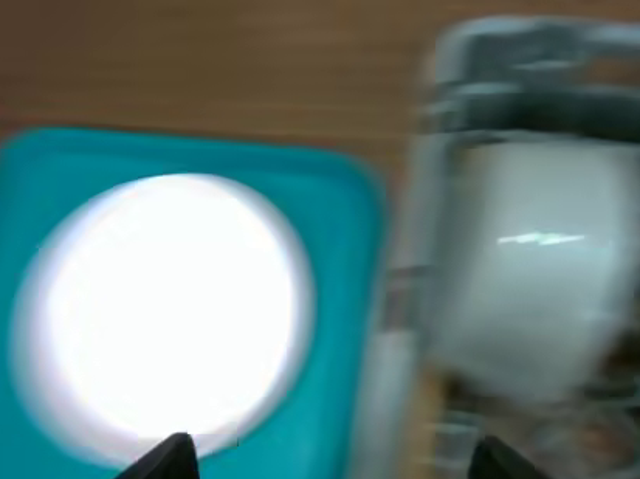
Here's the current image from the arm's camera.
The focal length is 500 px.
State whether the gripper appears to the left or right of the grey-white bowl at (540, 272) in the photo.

Left.

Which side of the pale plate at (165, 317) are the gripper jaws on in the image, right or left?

Right.

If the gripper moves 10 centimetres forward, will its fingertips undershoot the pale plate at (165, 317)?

Yes.

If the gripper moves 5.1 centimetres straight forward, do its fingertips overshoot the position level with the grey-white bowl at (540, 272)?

No.

